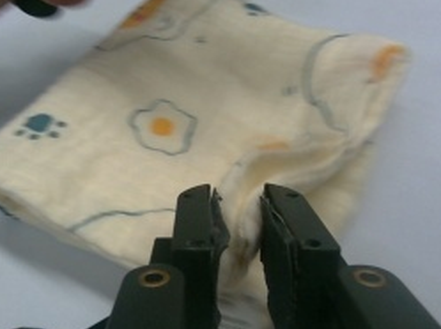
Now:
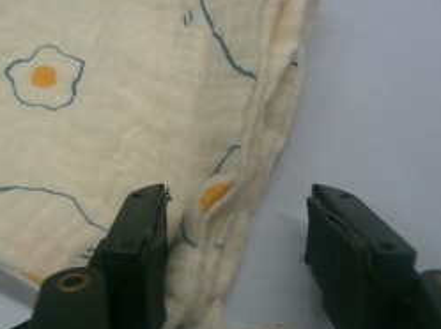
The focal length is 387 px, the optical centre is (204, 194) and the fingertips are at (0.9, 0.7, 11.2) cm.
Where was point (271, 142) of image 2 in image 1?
[346, 203]
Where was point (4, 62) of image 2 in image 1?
[128, 113]
